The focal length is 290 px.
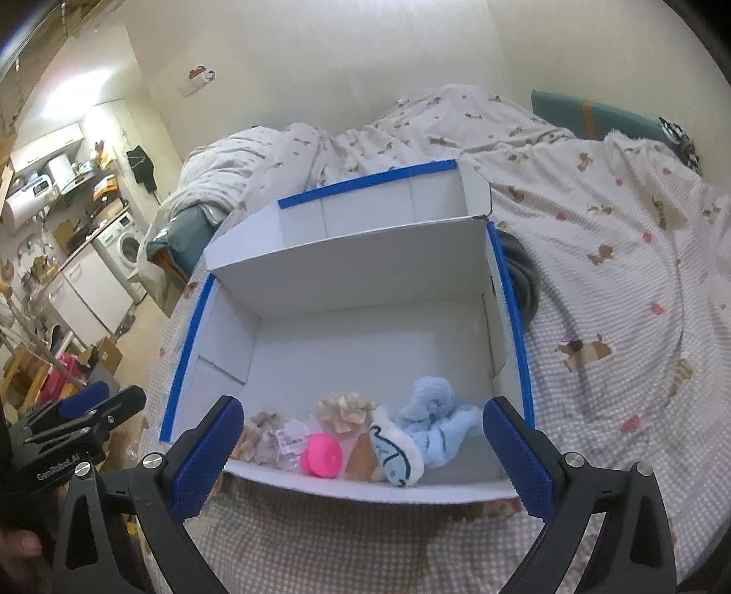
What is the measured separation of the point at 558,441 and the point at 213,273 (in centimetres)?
44.2

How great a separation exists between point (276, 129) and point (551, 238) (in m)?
1.537

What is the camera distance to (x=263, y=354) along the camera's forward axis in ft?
1.270

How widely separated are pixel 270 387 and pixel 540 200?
1.992 feet

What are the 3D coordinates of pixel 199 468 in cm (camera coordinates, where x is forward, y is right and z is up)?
(6.5, -5.1, -5.1)

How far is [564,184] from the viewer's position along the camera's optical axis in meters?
0.523

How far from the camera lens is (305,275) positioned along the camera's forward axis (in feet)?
1.089

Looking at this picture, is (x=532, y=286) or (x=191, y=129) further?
(x=191, y=129)

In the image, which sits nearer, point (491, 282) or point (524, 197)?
point (491, 282)

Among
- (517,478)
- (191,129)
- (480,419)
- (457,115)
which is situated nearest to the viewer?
(517,478)

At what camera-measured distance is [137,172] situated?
2192 mm

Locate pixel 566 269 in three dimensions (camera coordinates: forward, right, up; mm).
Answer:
(349, 294, 46)

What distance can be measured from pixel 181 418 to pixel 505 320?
0.331 m

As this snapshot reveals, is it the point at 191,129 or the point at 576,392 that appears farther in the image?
the point at 191,129

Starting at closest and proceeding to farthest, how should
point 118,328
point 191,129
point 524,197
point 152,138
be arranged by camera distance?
point 524,197, point 191,129, point 118,328, point 152,138

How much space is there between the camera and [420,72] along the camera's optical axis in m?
1.228

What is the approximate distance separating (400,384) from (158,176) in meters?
3.658

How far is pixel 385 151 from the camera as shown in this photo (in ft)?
3.317

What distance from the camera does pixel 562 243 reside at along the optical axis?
0.398 m

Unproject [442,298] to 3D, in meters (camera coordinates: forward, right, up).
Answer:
(0.346, 0.095, -0.001)

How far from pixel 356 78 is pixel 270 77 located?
47.6cm

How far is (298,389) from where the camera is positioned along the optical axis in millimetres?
338

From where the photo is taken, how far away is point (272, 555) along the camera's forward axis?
186 mm
